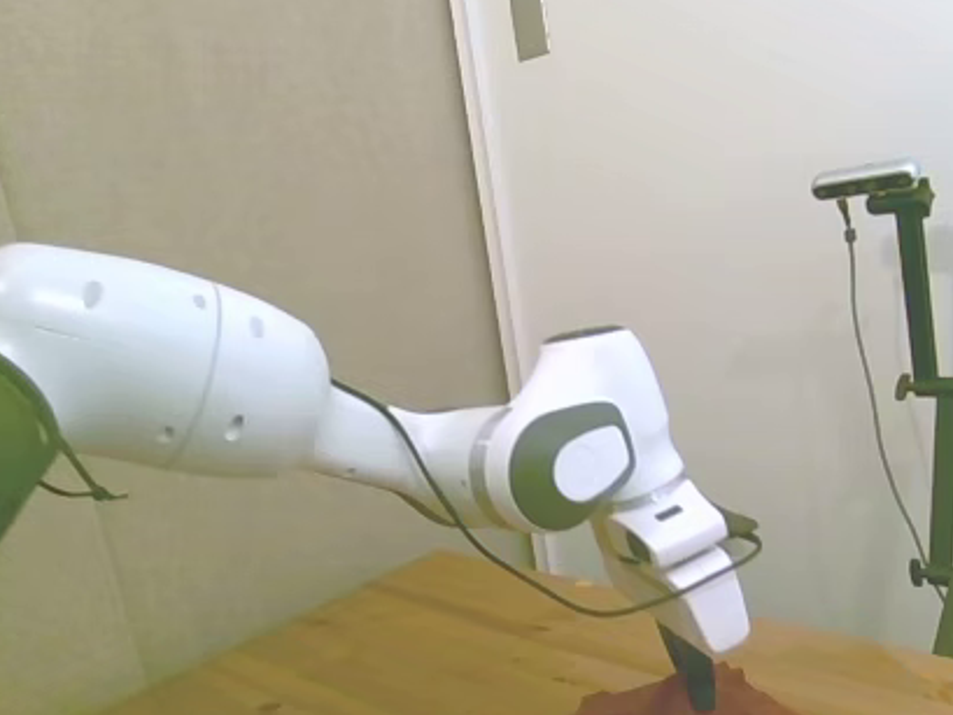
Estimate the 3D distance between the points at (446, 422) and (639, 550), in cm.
18.0
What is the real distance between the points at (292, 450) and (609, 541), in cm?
29.2
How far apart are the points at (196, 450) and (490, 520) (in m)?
0.241
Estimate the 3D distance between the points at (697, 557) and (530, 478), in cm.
15.0
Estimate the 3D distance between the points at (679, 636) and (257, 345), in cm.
43.2
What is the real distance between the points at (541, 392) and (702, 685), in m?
0.302
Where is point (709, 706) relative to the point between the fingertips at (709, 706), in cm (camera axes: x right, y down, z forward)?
-0.2, -0.3, -1.0
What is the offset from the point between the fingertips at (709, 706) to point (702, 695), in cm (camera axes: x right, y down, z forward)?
-0.9, -1.5, -1.8
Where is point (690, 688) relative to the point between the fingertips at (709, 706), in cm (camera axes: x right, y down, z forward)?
-1.8, -1.9, -1.1
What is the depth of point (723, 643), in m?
0.677
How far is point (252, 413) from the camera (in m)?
0.486
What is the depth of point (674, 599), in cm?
71.1
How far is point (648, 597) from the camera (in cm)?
77.2
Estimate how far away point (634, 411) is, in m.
0.687
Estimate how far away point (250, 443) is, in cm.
49.4
